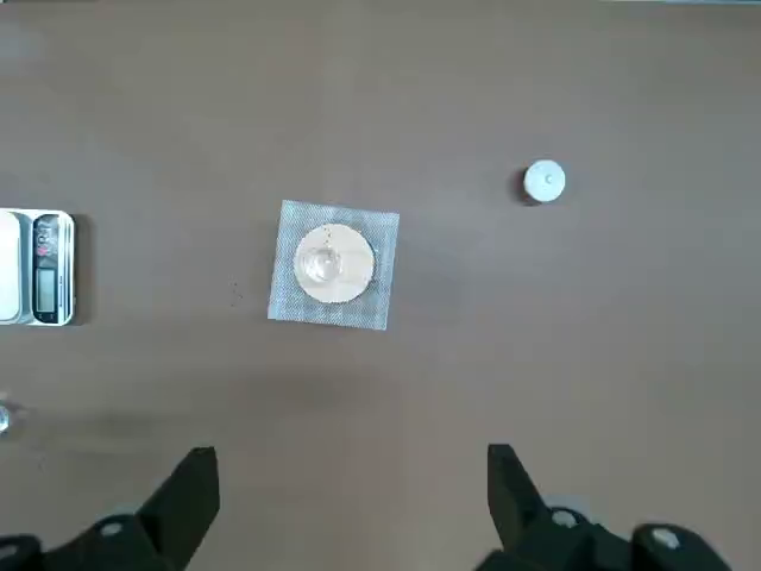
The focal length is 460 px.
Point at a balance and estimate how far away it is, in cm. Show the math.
Position in the image: (36, 237)
Opposite edges: (37, 209), (37, 325)
Apparent size = 325 - 209 = 116 px
Physical size ~ 14.7 cm
Distance from the camera = focal length * physical size / apparent size = 460 * 14.7 / 116 = 58.3 cm
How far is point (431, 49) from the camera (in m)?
0.60
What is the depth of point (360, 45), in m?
0.60
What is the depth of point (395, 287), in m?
0.61
